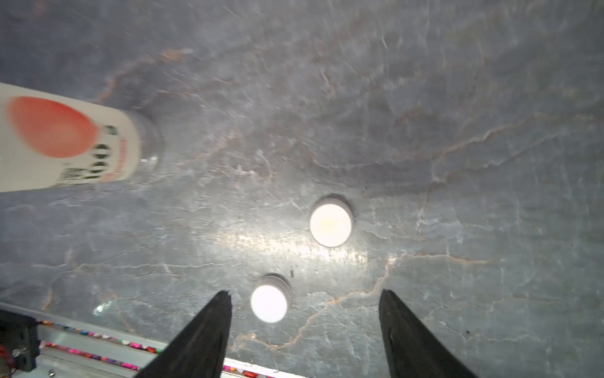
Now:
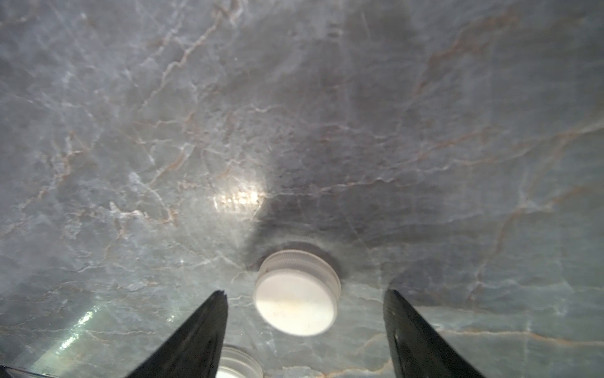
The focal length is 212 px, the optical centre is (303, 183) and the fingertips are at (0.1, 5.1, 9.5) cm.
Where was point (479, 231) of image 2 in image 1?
[418, 191]
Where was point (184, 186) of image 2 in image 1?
[284, 159]
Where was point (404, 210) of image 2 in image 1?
[386, 178]
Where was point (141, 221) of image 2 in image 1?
[252, 177]
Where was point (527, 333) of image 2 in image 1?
[447, 255]
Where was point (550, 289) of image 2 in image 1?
[453, 225]
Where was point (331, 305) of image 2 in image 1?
[350, 227]
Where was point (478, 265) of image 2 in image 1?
[420, 210]
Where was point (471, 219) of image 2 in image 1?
[414, 184]
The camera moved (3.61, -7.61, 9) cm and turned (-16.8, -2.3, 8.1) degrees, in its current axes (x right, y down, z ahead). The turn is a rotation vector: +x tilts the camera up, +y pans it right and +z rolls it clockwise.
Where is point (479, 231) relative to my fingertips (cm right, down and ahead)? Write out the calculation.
Same point in image 1: (418, 191)
Lens distortion: small
Without the rotation = (418, 191) rotated by (16.8, 2.3, -8.1) degrees = (430, 109)
Disparity in y = 109 - 231 = -122 px
Pixels from centre = 109 - 183 = -74 px
Depth = (focal length · move down - pixels from centre · move ahead) / disparity = (212 · (-7.61) - (-74) · 9) / (-122) = (-1613.32 - (-666)) / (-122) = -947.32 / (-122) = 7.8 cm
Right of the camera ≈ 6.4 cm
Down from the camera ≈ 1.6 cm
Offset = (right, down, depth) - fingertips = (6.4, 1.6, 7.8) - (0.1, 5.1, 9.5) = (6.3, -3.5, -1.7) cm
Is that point where the fingertips would close? no
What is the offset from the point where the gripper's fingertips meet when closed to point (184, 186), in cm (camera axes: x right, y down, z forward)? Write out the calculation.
Same point in image 1: (284, 159)
Lens distortion: small
Without the rotation = (284, 159) rotated by (16.8, 2.3, -8.1) degrees = (283, 95)
Disparity in x = 283 - 184 = 99 px
Pixels from centre = 283 - 303 = -20 px
Depth = (focal length · move right - pixels from centre · move ahead) / disparity = (212 · 3.61 - (-20) · 9) / 99 = (765.32 - (-180)) / 99 = 945.32 / 99 = 9.5 cm
Right of the camera = (x - centre x) · depth / focal length = (184 - 303) · 9.5 / 212 = -5.3 cm
Down from the camera = (y - centre y) · depth / focal length = (186 - 183) · 9.5 / 212 = 0.1 cm
Offset = (right, down, depth) - fingertips = (-5.3, 0.1, 9.5) - (0.1, 5.1, 9.5) = (-5.4, -5.0, 0.0) cm
Is that point where the fingertips would close? no
